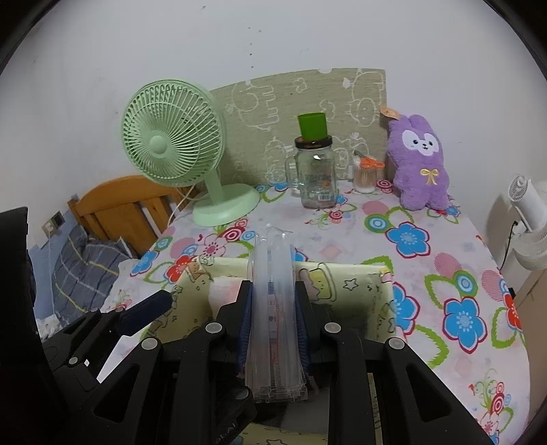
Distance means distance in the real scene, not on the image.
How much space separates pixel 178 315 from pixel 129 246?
34.83 inches

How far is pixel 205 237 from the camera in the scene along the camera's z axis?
1.381 ft

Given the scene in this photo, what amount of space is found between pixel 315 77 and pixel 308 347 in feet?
1.638

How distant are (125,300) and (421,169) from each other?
24.45 inches

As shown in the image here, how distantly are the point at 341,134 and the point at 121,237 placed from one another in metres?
0.997

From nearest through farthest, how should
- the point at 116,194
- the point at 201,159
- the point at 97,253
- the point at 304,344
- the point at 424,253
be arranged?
the point at 304,344, the point at 424,253, the point at 201,159, the point at 116,194, the point at 97,253

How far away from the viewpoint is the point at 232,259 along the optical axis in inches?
7.93

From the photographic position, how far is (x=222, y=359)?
6.6 cm

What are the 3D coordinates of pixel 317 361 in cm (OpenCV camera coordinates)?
(1.7, 4.6, 6.5)

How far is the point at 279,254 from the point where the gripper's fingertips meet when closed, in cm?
2.4

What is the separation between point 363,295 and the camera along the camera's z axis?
17.8 cm

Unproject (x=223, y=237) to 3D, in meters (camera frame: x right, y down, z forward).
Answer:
(-0.095, 0.006, 0.406)

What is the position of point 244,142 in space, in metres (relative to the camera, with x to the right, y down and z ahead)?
(-0.072, -0.238, 0.506)

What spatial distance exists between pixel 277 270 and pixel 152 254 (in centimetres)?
39.4

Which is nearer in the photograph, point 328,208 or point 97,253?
point 328,208

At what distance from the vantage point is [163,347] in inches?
2.65

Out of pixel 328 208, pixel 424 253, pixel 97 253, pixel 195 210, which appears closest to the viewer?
pixel 424 253

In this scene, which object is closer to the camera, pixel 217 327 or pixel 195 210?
pixel 217 327

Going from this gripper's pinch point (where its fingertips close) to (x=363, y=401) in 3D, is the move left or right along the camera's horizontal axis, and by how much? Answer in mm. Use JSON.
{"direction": "right", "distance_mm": 25}

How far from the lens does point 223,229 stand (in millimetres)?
432

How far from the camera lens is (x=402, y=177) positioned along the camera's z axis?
1.165ft

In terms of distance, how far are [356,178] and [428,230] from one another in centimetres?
19.8

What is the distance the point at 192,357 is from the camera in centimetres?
6.0

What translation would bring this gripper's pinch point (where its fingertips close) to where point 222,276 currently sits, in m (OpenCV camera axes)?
(-0.053, 0.007, 0.081)

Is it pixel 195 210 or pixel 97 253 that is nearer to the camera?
pixel 195 210

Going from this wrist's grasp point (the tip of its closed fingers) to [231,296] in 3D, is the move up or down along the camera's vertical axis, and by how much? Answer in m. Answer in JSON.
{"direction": "down", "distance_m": 0.022}

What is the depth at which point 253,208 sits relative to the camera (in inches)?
18.63
